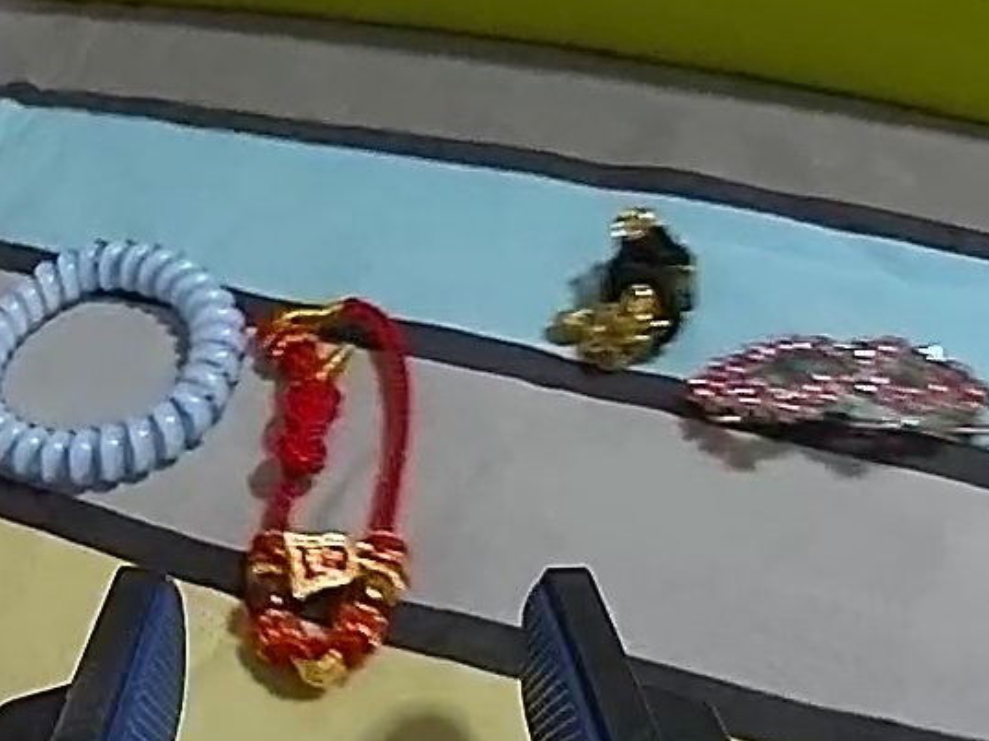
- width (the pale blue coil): 2.0 inches.
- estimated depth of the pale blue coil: 7.1 inches.
